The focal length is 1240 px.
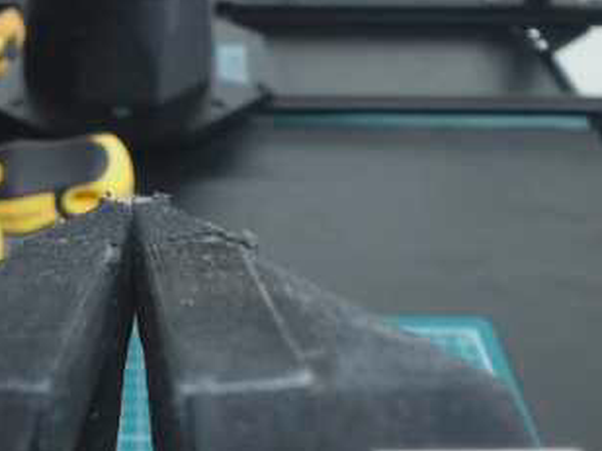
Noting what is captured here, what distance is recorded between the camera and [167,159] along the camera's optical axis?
732 mm

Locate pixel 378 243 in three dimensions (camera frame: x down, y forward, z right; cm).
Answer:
(0.9, 67.9, 4.1)

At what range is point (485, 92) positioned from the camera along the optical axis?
2.771 feet

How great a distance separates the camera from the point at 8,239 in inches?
15.18

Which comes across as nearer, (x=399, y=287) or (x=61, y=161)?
(x=61, y=161)

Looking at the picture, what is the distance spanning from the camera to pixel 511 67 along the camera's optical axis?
0.881 m

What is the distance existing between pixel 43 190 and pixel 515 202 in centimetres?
39.7

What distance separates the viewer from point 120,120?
2.390ft

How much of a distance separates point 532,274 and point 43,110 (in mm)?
295

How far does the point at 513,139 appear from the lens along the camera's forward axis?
78.7cm

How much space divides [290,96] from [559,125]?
6.76 inches

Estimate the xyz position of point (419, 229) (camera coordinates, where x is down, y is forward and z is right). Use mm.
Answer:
(2, 694, 64)

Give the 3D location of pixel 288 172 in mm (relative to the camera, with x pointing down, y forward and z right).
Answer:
(-31, 731, -7)

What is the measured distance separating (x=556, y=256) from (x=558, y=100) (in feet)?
0.532

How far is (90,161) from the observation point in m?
0.384

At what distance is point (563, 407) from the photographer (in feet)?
1.906

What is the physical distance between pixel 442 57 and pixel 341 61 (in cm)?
7.4

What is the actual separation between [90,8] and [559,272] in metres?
0.298

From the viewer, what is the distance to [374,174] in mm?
737
